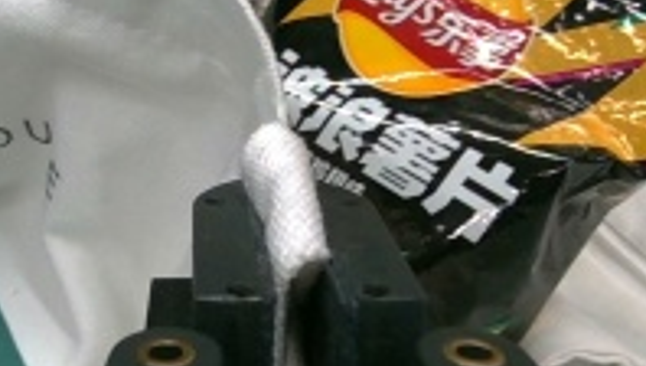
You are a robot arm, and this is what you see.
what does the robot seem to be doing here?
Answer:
it seems to be gripping the edge of a white cloth item, maybe a fabric bag.
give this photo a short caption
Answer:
gripper pinching white fabric
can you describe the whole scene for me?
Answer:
a dark gripper at the bottom is holding a folded edge of white fabric. a shiny black, yellow and red lay's chip bag with chinese writing sits behind it on the right. more white cloth with some dark lettering fills the left side.
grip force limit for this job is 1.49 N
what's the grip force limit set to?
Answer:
1.49 N
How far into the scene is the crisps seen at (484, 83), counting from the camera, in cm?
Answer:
21.1 cm.
